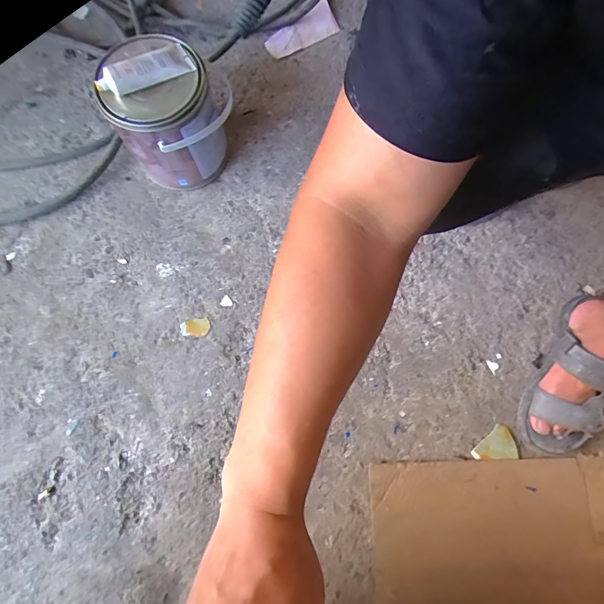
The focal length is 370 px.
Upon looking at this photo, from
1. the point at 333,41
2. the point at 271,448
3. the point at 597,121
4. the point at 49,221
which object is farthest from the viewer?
the point at 333,41

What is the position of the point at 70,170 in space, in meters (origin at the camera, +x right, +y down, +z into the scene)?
(-0.422, -0.239, 0.674)

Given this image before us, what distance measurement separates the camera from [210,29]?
72.7 cm

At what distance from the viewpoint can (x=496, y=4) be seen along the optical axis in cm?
15.7

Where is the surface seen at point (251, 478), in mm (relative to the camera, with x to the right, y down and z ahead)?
(-32, 112, 235)

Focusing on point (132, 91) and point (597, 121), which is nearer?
point (597, 121)

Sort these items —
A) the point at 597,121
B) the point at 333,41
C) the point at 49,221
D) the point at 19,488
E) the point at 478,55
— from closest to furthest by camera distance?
1. the point at 478,55
2. the point at 597,121
3. the point at 19,488
4. the point at 49,221
5. the point at 333,41

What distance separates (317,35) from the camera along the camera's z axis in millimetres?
739

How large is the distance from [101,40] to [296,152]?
1.584ft

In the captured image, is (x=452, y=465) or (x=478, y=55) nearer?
(x=478, y=55)

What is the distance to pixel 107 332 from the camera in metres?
0.61

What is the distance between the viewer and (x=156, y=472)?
1.867 ft

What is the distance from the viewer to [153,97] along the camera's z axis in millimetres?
501

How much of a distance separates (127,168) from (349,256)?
59.6 cm

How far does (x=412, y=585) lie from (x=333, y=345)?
1.644 ft

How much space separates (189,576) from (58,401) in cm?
33.3

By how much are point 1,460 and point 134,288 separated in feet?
1.08

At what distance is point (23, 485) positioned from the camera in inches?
22.38

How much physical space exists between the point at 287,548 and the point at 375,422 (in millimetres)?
388

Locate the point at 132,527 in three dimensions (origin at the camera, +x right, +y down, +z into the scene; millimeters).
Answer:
(-254, 337, 555)

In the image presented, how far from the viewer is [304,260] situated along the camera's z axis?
236mm

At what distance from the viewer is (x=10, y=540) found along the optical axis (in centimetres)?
55.3

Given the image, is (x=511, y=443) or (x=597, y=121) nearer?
(x=597, y=121)
